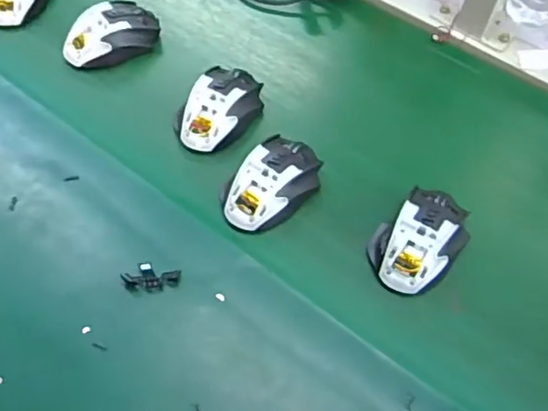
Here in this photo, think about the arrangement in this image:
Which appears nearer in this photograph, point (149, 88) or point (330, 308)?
point (330, 308)

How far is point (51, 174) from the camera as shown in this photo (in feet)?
1.941

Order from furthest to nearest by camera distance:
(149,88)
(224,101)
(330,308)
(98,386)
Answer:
(149,88), (224,101), (330,308), (98,386)

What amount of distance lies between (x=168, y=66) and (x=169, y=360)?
37.7 cm

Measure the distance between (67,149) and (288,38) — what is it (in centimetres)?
30.5

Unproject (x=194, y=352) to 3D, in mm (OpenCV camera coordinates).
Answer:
(-68, 125, 482)

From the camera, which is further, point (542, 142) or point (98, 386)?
point (542, 142)

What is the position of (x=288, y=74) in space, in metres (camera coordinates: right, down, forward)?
(0.017, -0.154, 0.712)

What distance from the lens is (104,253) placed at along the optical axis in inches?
21.26

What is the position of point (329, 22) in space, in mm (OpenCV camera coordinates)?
(71, -238, 788)

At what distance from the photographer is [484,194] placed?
0.672 m

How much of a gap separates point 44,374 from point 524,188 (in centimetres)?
53.4

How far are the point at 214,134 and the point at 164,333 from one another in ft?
0.743

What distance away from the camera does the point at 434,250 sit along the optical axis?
0.532 meters

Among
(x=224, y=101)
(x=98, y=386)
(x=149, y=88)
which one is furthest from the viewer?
(x=149, y=88)

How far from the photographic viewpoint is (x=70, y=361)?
474 millimetres

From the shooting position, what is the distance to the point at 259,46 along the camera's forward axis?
0.722m

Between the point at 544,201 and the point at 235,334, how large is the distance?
0.396 metres

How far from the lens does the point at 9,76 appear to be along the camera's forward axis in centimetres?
67.8

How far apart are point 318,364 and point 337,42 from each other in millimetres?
454

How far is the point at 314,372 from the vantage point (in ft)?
1.564

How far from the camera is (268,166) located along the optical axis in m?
0.574
